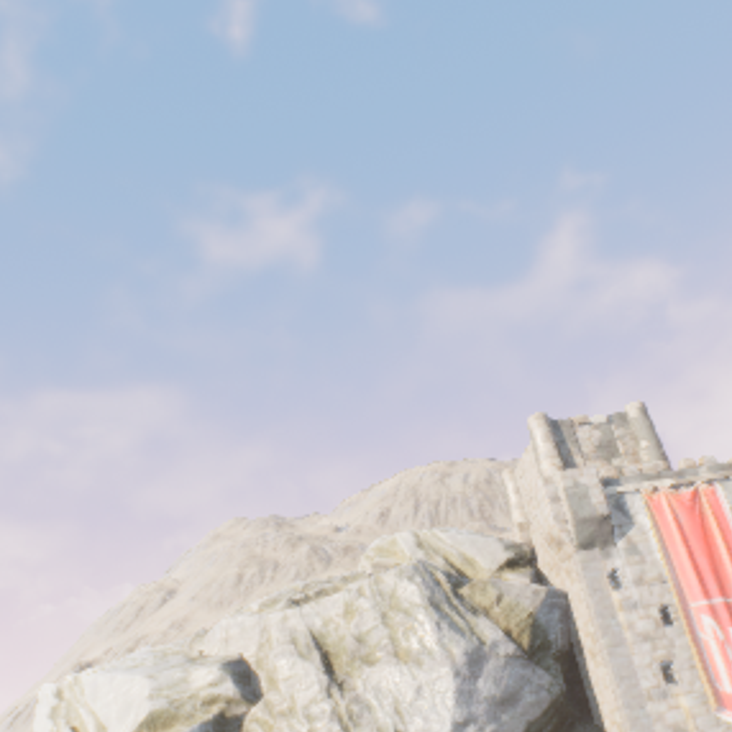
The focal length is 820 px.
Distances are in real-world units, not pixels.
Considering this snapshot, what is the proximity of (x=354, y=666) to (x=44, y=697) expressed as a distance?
524 inches

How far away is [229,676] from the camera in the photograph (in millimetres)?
28126

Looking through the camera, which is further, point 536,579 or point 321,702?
point 536,579

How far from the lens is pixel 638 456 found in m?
36.3

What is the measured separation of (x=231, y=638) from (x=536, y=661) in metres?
11.4

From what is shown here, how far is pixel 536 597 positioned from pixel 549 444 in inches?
335

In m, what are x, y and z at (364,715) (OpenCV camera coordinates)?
(0.02, 11.41, 25.52)

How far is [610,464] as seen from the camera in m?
36.0

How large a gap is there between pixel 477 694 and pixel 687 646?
7424mm

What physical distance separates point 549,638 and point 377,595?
629 cm

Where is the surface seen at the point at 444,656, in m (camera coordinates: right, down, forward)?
(2.62, 9.68, 26.00)

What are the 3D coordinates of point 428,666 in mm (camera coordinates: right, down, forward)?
(2114, 10013, 25999)

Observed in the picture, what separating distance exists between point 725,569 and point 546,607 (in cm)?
645

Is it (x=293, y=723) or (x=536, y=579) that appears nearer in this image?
(x=293, y=723)

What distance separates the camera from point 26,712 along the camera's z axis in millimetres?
70026

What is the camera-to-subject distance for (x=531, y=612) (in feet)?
94.5

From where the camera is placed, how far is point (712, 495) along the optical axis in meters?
29.5

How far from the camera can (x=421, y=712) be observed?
24.9 m

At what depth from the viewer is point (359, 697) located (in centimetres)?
2603

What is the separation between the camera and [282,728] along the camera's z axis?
86.9 feet
